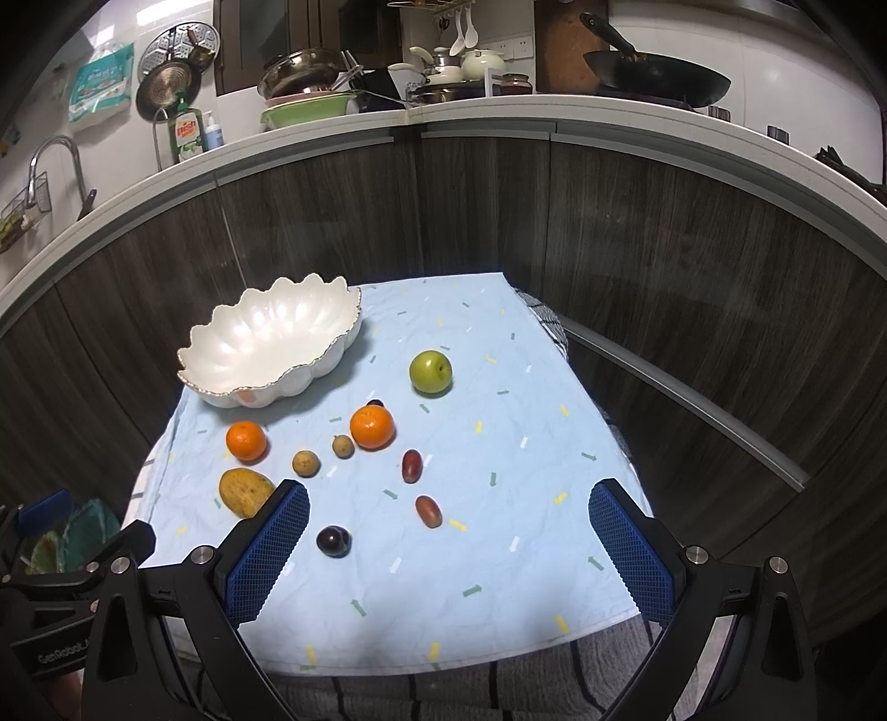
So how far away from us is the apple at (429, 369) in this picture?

37.0 cm

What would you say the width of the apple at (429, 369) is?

4.7 cm

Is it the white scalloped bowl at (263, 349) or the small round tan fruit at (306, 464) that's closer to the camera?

the small round tan fruit

